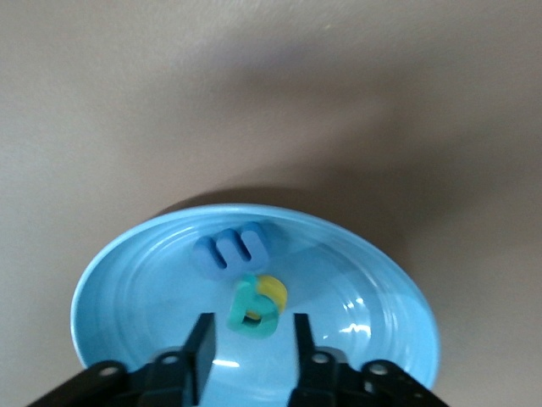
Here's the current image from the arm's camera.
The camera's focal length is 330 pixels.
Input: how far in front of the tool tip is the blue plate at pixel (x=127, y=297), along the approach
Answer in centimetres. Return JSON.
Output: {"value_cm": 2.1}
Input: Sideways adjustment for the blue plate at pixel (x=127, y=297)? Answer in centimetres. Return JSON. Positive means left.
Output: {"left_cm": 7.2}
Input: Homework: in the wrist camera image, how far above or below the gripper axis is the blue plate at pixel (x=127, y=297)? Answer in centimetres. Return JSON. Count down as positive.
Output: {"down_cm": -1.0}
